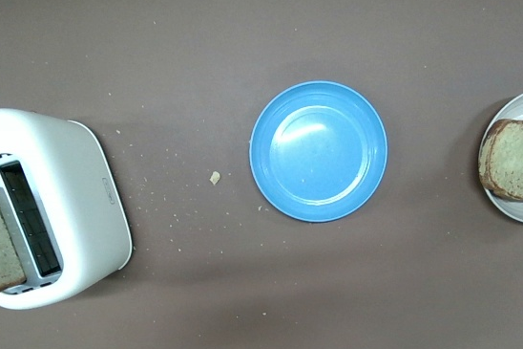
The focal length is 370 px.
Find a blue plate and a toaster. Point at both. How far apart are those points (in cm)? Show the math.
Blue plate: at (319, 143), depth ≈ 54.1 cm
Toaster: at (43, 164), depth ≈ 39.6 cm
Gap in the image plane ≈ 32.4 cm
Depth gap = 54.1 - 39.6 = 14.5 cm
Distance = √(gap in the image plane² + depth gap²) = √(32.4² + 14.5²) = 35.5 cm
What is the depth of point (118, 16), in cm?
52.1
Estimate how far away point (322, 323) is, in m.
0.590
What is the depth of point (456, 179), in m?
0.558
